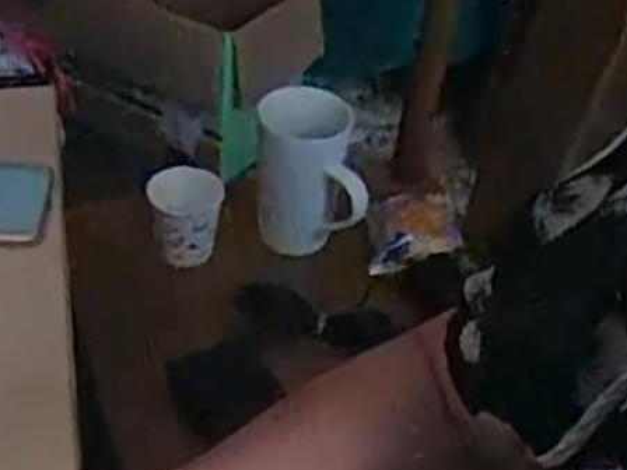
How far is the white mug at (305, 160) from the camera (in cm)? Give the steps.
Opposite edges: (302, 84), (301, 258)
Physical size ≈ 16.8 cm
Apparent size = √((302 − 301)² + (258 − 84)²) = 174 px
Focal length ≈ 1000 px
Depth = focal length × physical size ÷ apparent size = 1000 × 16.8 ÷ 174 = 96.6 cm
